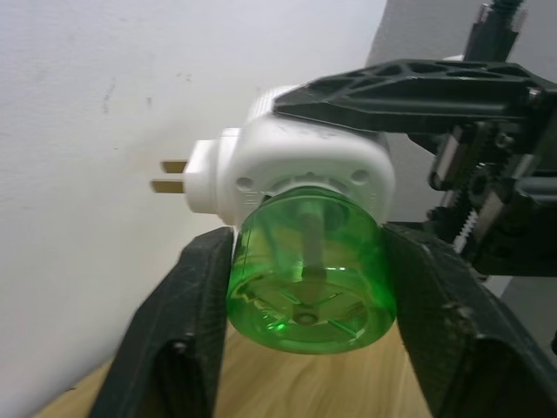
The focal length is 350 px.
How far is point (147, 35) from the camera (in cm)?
21.3
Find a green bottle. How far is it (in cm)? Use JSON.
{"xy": [310, 289], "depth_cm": 8.1}
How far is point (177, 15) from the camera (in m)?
0.228
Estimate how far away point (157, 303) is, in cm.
6.5
